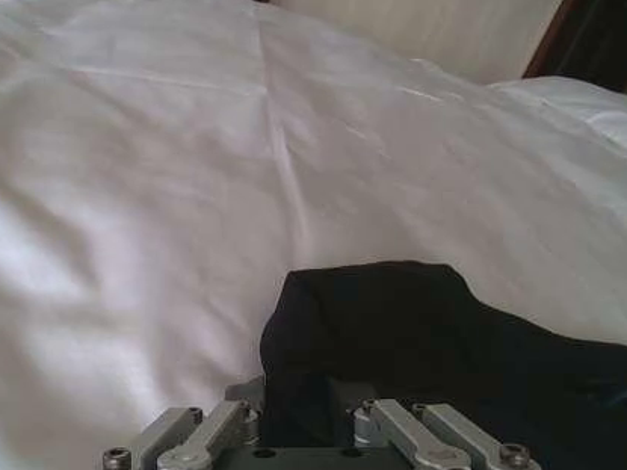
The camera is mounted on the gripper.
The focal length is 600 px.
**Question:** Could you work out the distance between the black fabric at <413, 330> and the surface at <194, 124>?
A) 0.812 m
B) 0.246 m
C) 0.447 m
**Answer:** B) 0.246 m

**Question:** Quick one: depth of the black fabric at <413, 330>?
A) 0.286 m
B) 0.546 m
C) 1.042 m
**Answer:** A) 0.286 m

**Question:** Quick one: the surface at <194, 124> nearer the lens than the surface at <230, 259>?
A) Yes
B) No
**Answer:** B) No

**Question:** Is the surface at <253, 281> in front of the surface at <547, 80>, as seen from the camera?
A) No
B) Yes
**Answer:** B) Yes

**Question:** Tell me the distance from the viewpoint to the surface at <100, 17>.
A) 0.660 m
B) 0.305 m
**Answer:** A) 0.660 m

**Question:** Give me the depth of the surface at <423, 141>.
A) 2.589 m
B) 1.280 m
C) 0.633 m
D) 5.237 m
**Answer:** C) 0.633 m

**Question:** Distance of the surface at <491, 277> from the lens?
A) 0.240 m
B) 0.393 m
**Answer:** B) 0.393 m

